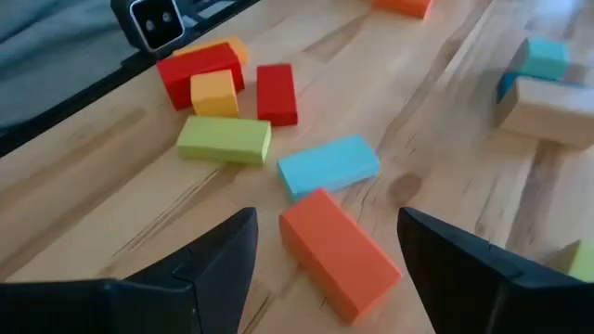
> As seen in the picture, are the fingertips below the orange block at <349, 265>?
No.
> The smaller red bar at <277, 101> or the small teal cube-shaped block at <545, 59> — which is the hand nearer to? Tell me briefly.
The answer is the smaller red bar.
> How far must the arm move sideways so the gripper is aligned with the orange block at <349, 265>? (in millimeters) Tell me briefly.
Something like 11 mm right.
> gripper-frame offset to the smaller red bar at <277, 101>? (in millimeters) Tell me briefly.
It's 31 mm left, 22 mm up and 136 mm forward.
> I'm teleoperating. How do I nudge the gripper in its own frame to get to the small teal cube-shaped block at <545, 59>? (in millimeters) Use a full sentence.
It's 178 mm right, 52 mm up and 154 mm forward in the gripper's frame.
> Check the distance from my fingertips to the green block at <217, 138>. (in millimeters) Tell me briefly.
Estimated at 125 mm.
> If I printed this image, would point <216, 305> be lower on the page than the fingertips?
Yes.
